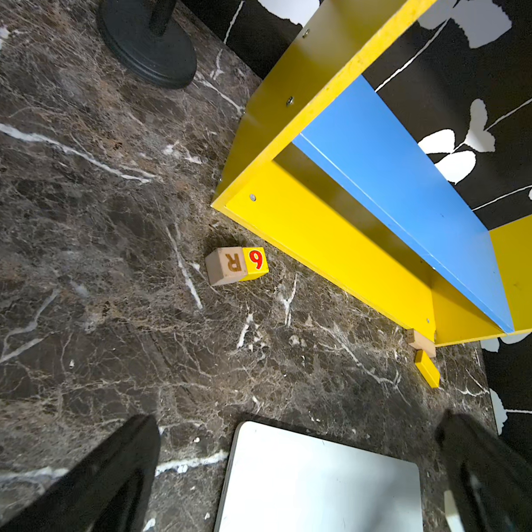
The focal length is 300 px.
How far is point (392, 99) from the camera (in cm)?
53.2
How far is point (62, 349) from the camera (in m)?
0.215
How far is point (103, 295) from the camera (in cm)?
24.3
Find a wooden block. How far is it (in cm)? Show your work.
Pixel: (224, 261)
Endpoints: (207, 269), (244, 262)
Span in pixels = sqrt((244 - 207)^2 + (269 - 262)^2) = 38 px
Real span ≈ 3.8 cm
Distance = focal length * real span / span in pixels = 300 * 3.8 / 38 = 30.0 cm
